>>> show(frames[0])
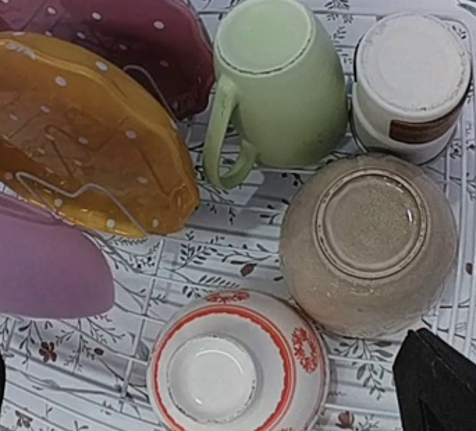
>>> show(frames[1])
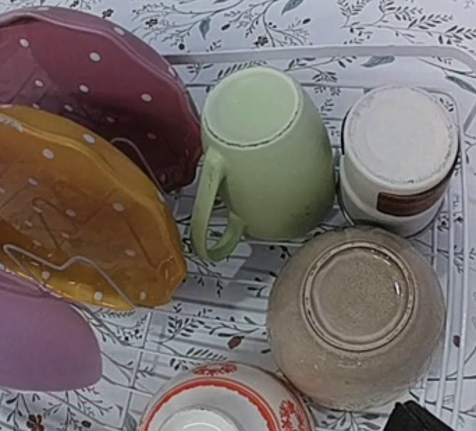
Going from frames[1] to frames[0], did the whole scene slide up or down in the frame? up
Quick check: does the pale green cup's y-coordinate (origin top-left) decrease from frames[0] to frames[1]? no
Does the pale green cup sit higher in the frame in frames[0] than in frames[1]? yes
